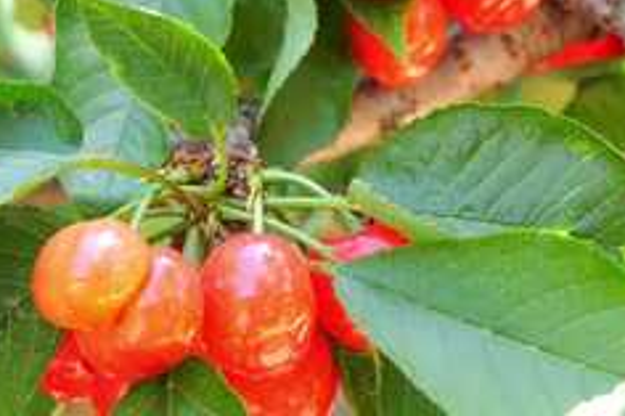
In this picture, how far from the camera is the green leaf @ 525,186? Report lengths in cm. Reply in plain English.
The estimated depth of the green leaf @ 525,186 from the camera is 51.7cm.

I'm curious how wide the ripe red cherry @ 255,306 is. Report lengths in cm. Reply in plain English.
For the ripe red cherry @ 255,306, the width is 1.8cm.

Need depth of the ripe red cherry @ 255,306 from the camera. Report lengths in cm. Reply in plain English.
The camera depth at the ripe red cherry @ 255,306 is 49.2cm.

